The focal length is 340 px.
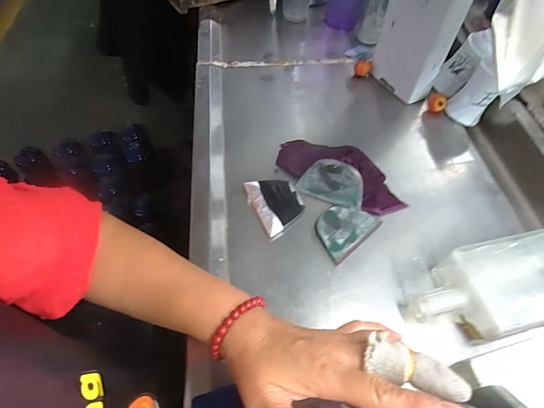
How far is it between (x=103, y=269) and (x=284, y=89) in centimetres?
43.6

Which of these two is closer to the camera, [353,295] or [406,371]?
[406,371]

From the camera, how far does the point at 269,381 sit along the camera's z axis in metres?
0.226

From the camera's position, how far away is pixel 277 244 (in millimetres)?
412

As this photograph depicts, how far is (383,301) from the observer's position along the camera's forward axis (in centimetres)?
37.8

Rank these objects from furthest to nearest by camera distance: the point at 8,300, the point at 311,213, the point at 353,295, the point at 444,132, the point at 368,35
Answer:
the point at 368,35 > the point at 444,132 > the point at 311,213 > the point at 353,295 > the point at 8,300

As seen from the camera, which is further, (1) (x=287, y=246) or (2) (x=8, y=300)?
(1) (x=287, y=246)

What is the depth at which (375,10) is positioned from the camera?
25.58 inches

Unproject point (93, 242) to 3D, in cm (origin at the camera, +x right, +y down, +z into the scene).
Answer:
(-16.2, 3.5, 30.9)

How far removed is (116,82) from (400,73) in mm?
1191

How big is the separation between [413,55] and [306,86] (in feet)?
0.578

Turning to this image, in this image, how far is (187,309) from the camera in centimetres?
27.8

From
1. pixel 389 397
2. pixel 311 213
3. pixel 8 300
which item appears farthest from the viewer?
pixel 311 213

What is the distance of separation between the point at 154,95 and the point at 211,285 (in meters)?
1.147

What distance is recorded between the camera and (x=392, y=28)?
52.2cm

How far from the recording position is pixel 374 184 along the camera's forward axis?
1.479 feet

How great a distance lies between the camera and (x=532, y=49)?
32.5 cm

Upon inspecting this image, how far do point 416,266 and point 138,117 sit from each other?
1259 millimetres

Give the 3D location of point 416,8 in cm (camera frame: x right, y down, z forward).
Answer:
(20.3, -27.4, 47.8)

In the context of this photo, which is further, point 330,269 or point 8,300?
point 330,269

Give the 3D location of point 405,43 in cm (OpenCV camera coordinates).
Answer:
(20.5, -24.7, 52.3)

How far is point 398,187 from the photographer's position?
1.523 feet

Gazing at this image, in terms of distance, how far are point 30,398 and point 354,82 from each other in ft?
1.970
